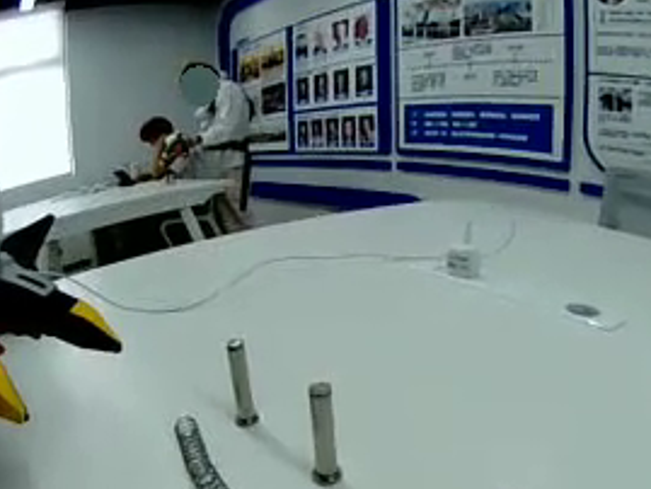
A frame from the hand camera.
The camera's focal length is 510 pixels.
### Of the surface at column 255, row 64 and the surface at column 286, row 400, which lies nearer to the camera? Answer in a sentence.
Comparing how far the surface at column 255, row 64 and the surface at column 286, row 400 are from the camera, the nearer is the surface at column 286, row 400.

### Work out how far the surface at column 286, row 400 is from the surface at column 613, row 342. In mm, please. Answer in a sentence.
The Euclidean distance from the surface at column 286, row 400 to the surface at column 613, row 342 measures 312 millimeters.

### If you stretched a string from the surface at column 393, row 59 straight to the surface at column 352, row 449, how long would it be (mm)? Answer in a sentence.
From the surface at column 393, row 59 to the surface at column 352, row 449 it is 3131 millimeters.

### Does the camera see the surface at column 352, row 449 from a shorter distance than the surface at column 613, row 342? Answer yes or no.
yes

### Quick one: the surface at column 608, row 187 nearer the lens than the surface at column 64, row 85? Answer yes or no.
yes

### Let me know the depth of the surface at column 393, row 59. In mm, please. Answer in a sentence.
The distance from the camera to the surface at column 393, row 59 is 3102 millimeters.

### What's the spatial distance between the surface at column 64, row 85 and the surface at column 608, row 187 (mm)? Answer in a sentence.
The distance separating the surface at column 64, row 85 and the surface at column 608, row 187 is roughly 4504 millimeters.

